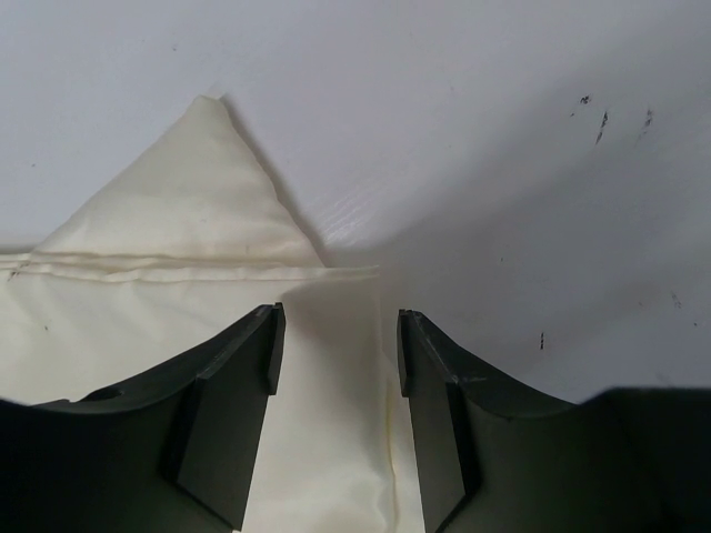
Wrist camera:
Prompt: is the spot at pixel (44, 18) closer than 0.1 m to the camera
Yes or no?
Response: No.

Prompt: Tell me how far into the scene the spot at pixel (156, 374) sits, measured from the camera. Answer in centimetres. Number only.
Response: 8.9

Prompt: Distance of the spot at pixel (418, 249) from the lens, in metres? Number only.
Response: 0.173

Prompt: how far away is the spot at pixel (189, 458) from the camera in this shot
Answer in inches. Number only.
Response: 3.0

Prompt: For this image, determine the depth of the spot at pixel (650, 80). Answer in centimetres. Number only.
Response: 14.7

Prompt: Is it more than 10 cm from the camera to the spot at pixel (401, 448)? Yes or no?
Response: Yes.

